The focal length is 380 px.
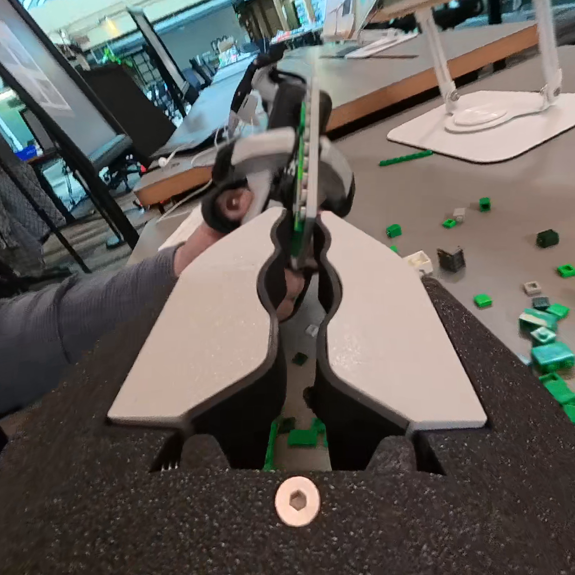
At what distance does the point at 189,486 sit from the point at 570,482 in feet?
0.180

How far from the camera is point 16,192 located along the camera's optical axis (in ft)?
6.817

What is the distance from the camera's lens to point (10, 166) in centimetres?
193.1

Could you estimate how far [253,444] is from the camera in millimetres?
214

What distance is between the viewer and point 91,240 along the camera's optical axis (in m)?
3.305

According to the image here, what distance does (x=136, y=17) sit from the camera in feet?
3.801

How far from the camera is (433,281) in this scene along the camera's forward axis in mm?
93

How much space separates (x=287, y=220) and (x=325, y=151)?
5.1cm

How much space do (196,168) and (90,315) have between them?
0.371 m

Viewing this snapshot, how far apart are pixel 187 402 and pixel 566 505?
0.059 meters

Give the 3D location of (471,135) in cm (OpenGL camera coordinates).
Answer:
(21.8, 18.3, -41.3)

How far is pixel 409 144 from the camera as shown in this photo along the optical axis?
46.7cm

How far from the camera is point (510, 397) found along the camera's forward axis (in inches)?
2.68

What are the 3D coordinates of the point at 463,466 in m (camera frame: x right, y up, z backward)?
(0.027, -0.026, -0.060)

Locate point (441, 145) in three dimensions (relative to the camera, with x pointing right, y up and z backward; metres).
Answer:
(0.186, 0.175, -0.424)

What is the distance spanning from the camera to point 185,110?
53.86 inches
